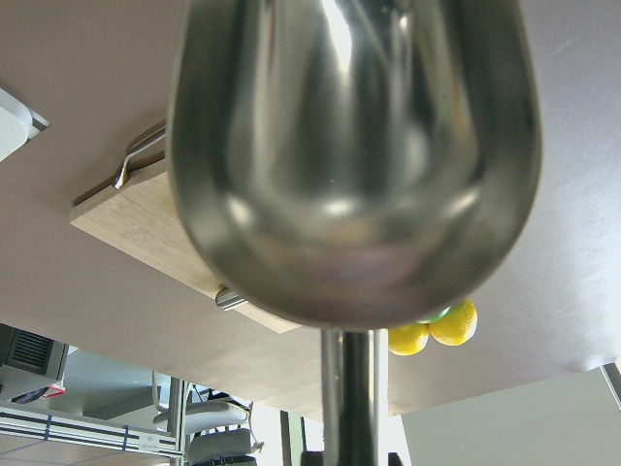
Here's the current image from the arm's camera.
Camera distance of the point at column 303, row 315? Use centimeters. ~10.1 cm
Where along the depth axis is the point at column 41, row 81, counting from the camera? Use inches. ~11.8 in
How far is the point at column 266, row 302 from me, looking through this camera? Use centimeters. ~10.2 cm
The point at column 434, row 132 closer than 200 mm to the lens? Yes
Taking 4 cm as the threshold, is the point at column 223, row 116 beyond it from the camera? Yes
